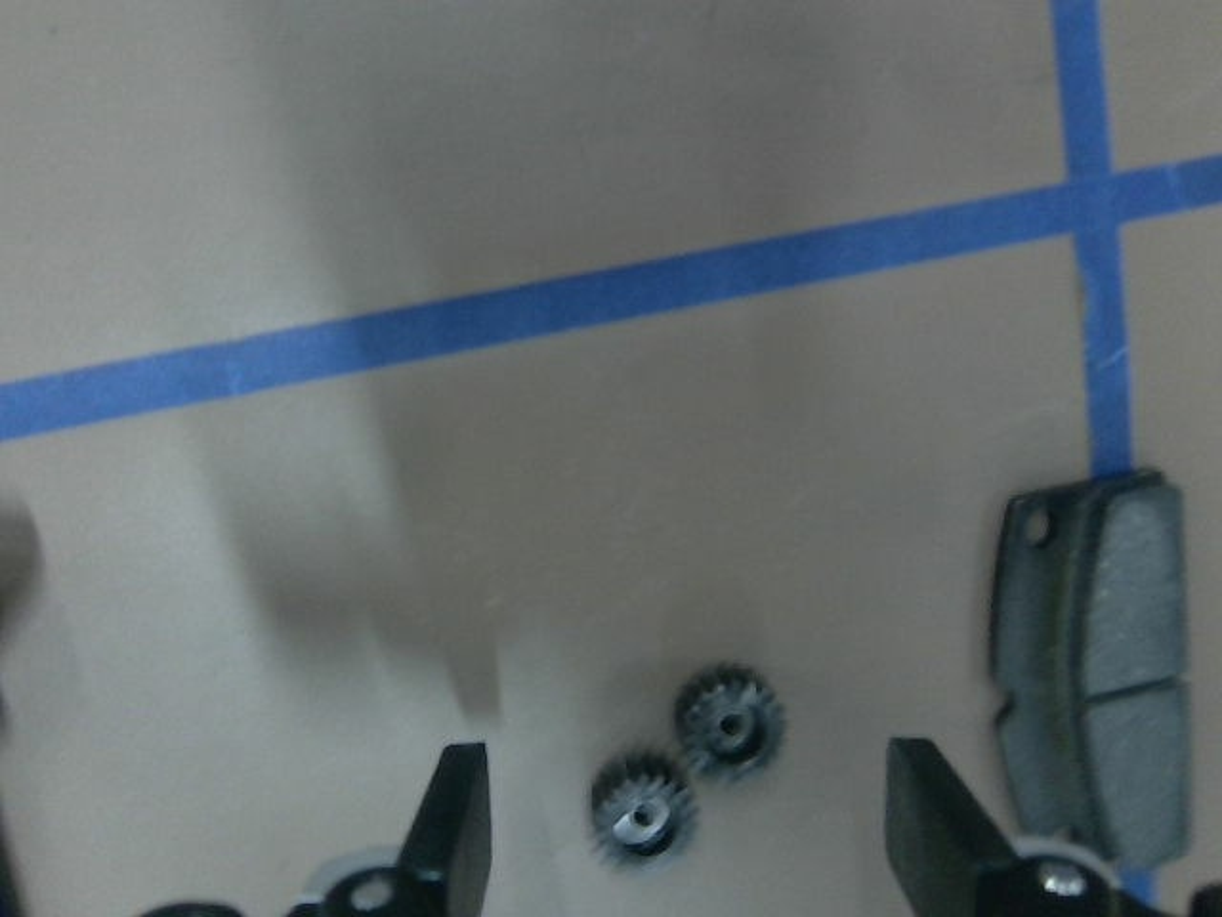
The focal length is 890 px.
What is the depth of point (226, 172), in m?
0.158
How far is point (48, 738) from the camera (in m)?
0.169
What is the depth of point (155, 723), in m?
0.172
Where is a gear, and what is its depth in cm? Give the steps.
Position in the image: (728, 711)
Opposite edges: (710, 667), (748, 773)
Size in pixels = √((748 - 710)² + (773 - 667)²) = 113 px
True size ≈ 2.4 cm
Depth = focal length × true size / size in pixels = 890 × 2.4 / 113 = 18.9 cm
